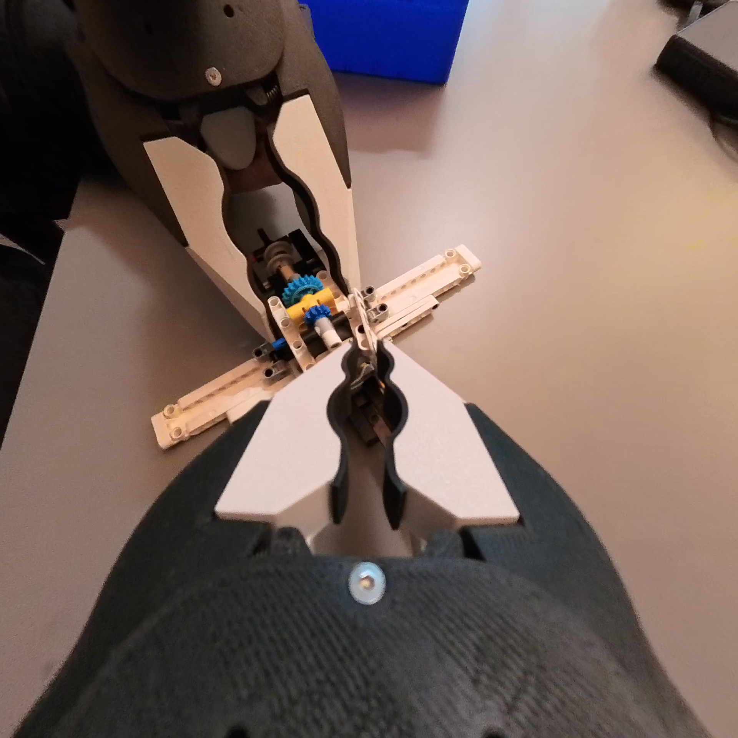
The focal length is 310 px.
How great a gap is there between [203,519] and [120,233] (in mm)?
268

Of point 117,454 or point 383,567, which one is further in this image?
point 117,454

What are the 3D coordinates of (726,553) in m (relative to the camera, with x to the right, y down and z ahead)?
(0.196, 0.101, 0.170)

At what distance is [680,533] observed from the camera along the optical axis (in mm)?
173

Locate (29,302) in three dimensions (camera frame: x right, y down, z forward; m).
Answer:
(-0.260, -0.051, 0.237)

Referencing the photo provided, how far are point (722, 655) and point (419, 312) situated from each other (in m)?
0.24

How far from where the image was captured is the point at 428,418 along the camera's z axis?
0.09 meters

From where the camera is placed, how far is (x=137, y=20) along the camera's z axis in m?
0.11

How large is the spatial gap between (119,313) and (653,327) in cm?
36.5

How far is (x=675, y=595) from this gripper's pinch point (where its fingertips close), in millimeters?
212

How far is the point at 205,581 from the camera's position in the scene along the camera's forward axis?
50 millimetres

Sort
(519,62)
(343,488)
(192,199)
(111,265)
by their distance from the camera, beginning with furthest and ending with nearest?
1. (519,62)
2. (111,265)
3. (192,199)
4. (343,488)

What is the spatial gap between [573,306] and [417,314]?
109 millimetres

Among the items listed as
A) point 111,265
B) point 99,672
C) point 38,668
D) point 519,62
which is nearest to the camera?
point 99,672

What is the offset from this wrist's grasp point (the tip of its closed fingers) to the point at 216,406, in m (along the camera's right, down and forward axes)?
(-0.093, 0.038, 0.037)

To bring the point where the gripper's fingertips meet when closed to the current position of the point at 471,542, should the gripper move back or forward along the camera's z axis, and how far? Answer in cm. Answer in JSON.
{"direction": "back", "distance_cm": 9.2}

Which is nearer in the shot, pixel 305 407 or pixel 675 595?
pixel 305 407

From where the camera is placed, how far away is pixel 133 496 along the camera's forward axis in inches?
7.31

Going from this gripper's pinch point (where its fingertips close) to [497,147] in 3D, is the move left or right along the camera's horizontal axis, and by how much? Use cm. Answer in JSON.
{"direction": "right", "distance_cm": 10.4}

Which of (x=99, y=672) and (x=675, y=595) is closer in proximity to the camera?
(x=99, y=672)

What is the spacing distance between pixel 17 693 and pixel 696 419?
0.41m

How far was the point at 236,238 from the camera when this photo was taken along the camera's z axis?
0.764ft

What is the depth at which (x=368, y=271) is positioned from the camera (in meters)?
0.22

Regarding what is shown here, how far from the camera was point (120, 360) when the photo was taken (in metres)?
0.21

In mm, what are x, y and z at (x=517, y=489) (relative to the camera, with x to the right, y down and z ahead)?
(33, 27, 69)

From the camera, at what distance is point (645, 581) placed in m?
0.17

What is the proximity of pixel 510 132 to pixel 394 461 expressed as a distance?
11.82 inches
